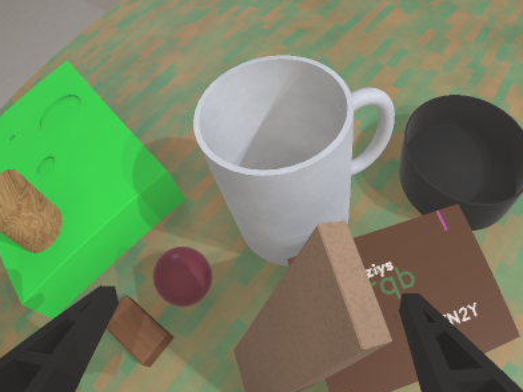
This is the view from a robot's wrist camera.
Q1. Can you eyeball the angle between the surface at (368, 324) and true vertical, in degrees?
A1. 66

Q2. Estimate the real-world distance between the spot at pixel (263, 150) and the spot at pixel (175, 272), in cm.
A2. 10.2

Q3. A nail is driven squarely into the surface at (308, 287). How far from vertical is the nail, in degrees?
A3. 66

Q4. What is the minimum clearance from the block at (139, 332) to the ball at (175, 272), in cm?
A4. 1.6

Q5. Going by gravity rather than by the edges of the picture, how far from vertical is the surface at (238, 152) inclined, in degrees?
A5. 0

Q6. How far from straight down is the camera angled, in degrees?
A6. 32

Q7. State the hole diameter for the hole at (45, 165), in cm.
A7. 1.9

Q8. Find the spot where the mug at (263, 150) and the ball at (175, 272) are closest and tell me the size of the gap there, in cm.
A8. 2.9

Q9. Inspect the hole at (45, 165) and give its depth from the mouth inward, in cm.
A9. 0.3

